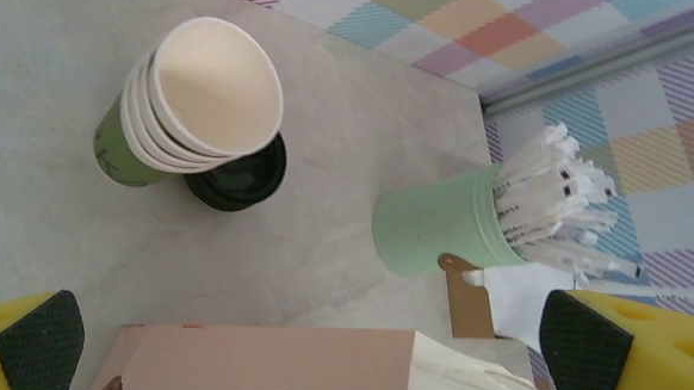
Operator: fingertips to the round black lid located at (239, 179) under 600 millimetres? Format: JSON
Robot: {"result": true}
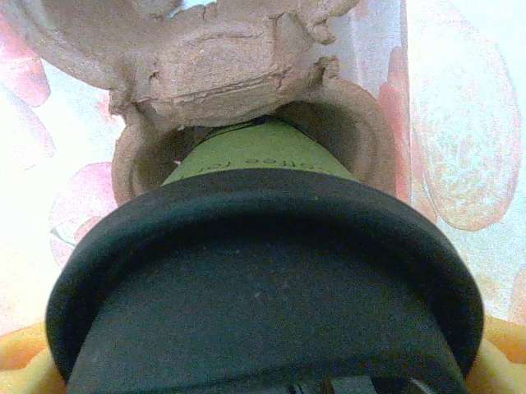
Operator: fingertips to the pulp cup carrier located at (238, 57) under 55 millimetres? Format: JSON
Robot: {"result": false}
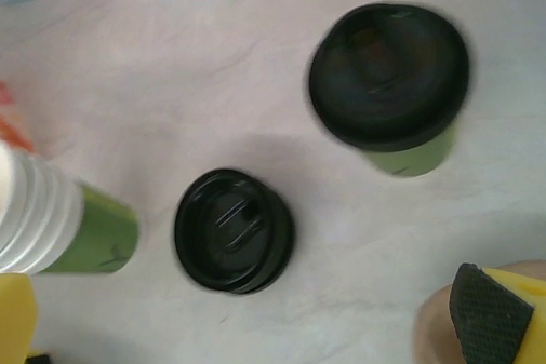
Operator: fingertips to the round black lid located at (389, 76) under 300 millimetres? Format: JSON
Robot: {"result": true}
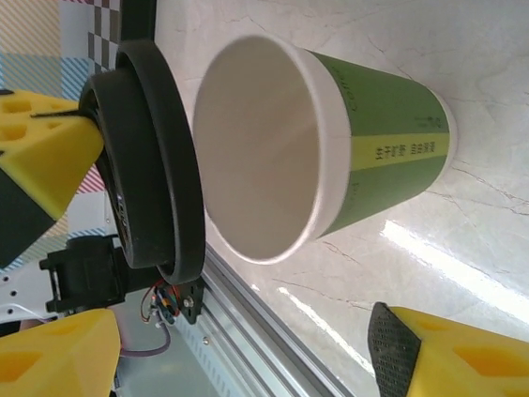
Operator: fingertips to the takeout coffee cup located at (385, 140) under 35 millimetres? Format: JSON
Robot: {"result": false}
